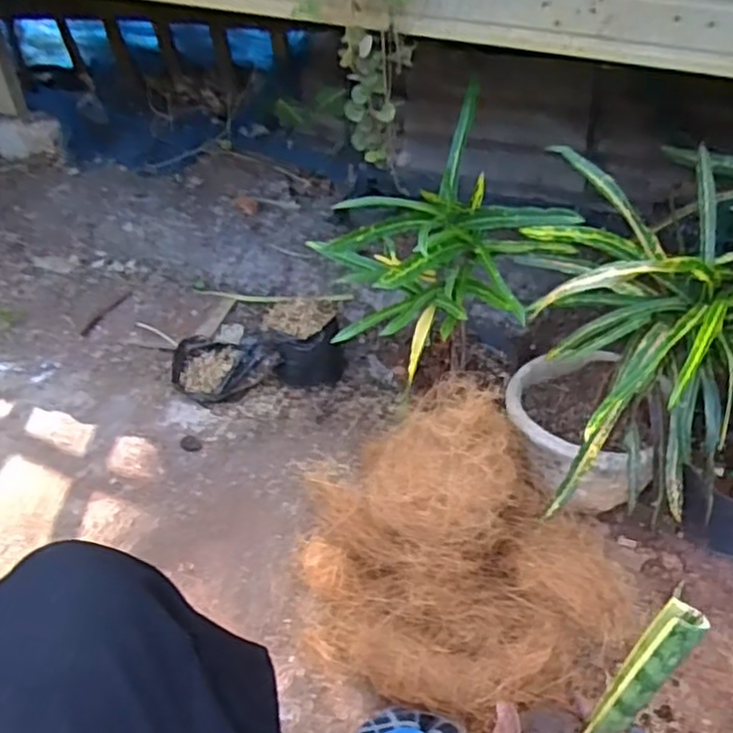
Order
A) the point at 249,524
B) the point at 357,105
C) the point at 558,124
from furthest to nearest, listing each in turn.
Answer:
the point at 558,124 → the point at 249,524 → the point at 357,105

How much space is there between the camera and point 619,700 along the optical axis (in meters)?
0.40

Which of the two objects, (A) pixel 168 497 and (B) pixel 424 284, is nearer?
(B) pixel 424 284

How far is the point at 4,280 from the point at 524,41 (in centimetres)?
112.0

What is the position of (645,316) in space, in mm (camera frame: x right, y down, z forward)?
(297, -50, 753)

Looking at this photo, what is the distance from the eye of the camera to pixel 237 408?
1.13 m

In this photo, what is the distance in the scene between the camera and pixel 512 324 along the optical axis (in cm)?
119.9

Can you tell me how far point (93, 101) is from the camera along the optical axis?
1839 millimetres

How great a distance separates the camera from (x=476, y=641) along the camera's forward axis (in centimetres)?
73.0

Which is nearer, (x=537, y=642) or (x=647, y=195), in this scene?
(x=537, y=642)

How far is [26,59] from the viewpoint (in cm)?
191.9

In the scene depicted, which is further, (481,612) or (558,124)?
(558,124)

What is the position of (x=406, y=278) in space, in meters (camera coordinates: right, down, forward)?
(0.047, -0.099, 0.844)

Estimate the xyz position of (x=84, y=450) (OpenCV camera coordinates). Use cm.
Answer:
(-42.7, 13.1, 108.8)

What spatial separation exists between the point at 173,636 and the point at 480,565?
1.492ft

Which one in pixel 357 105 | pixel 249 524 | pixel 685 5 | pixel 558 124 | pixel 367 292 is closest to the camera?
pixel 685 5

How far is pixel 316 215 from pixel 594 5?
34.65 inches

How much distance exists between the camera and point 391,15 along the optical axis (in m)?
0.80

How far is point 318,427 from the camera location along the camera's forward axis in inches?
42.71

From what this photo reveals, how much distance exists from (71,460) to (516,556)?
67.6 centimetres

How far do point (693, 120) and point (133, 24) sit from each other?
4.358 feet

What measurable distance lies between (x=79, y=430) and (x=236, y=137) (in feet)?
3.08

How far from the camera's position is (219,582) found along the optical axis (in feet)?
3.00
